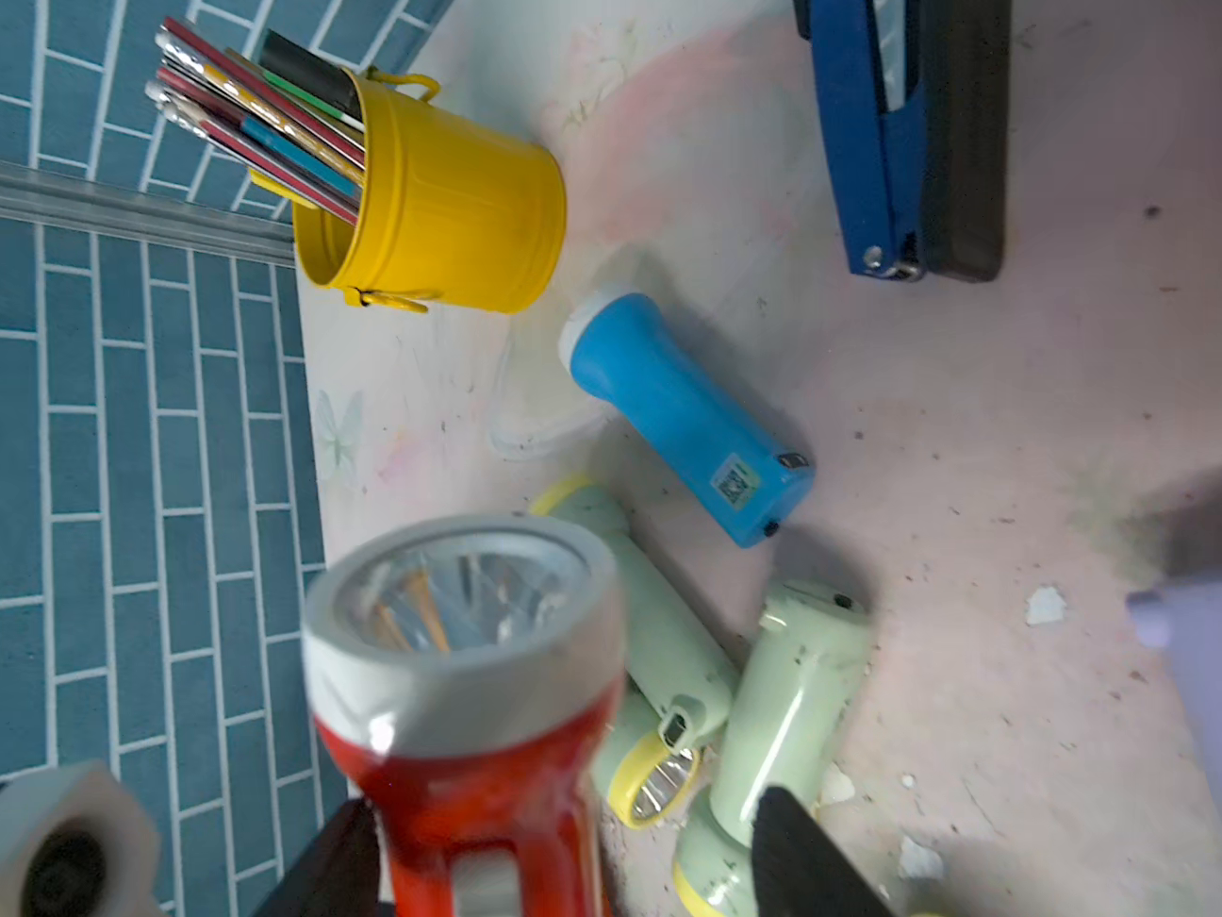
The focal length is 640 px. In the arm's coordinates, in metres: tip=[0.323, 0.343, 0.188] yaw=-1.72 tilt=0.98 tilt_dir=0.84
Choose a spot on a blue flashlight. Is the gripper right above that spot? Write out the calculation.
Blue flashlight: pixel (684, 425)
Spot straight below the gripper: (980, 626)
Gap right in the picture: about -0.091 m
Gap up in the picture: about 0.062 m
Picture right, in the arm's axes = (cos(yaw), sin(yaw)) = (cos(-1.72), sin(-1.72)) = (-0.149, -0.989)
Picture up, in the arm's axes = (-sin(yaw), cos(yaw)) = (0.989, -0.149)
Move = gap right * picture right + gap up * picture up = -0.091 * (-0.149, -0.989) + 0.062 * (0.989, -0.149) = (0.075, 0.081) m
Goal = tip + move = (0.323, 0.343) + (0.075, 0.081) = (0.398, 0.424) m
Length of the move = sqrt(0.075^2 + 0.081^2) = 0.110 m
Lined up (within 0.02 m)? 0.110 >= 0.02, so no
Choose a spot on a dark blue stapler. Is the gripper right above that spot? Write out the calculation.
Dark blue stapler: pixel (900, 72)
Spot straight below the gripper: (980, 626)
Gap right in the picture: about -0.010 m
Gap up in the picture: about 0.159 m
Picture right, in the arm's axes = (cos(yaw), sin(yaw)) = (cos(-1.72), sin(-1.72)) = (-0.149, -0.989)
Picture up, in the arm's axes = (-sin(yaw), cos(yaw)) = (0.989, -0.149)
Move = gap right * picture right + gap up * picture up = -0.010 * (-0.149, -0.989) + 0.159 * (0.989, -0.149) = (0.159, -0.014) m
Goal = tip + move = (0.323, 0.343) + (0.159, -0.014) = (0.482, 0.329) m
Length of the move = sqrt(0.159^2 + (-0.014)^2) = 0.160 m
Lined up (within 0.02 m)? 0.160 >= 0.02, so no
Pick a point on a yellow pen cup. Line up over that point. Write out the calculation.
Yellow pen cup: pixel (450, 208)
Spot straight below the gripper: (980, 626)
Gap right in the picture: about -0.199 m
Gap up in the picture: about 0.162 m
Picture right, in the arm's axes = (cos(yaw), sin(yaw)) = (cos(-1.72), sin(-1.72)) = (-0.149, -0.989)
Picture up, in the arm's axes = (-sin(yaw), cos(yaw)) = (0.989, -0.149)
Move = gap right * picture right + gap up * picture up = -0.199 * (-0.149, -0.989) + 0.162 * (0.989, -0.149) = (0.190, 0.173) m
Goal = tip + move = (0.323, 0.343) + (0.190, 0.173) = (0.513, 0.516) m
Length of the move = sqrt(0.190^2 + 0.173^2) = 0.257 m
Already lined up (within 0.02 m)? 0.257 >= 0.02, so no
